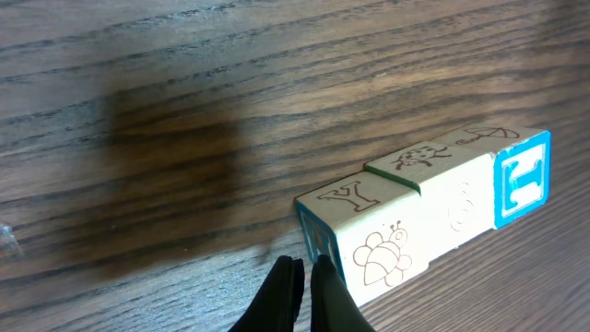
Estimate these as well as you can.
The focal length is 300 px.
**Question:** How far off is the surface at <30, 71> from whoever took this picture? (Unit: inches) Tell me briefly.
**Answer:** Maybe 2.9 inches.

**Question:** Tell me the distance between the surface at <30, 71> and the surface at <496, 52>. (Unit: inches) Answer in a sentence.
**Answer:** The distance is about 6.6 inches.

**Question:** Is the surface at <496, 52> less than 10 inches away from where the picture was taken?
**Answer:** Yep

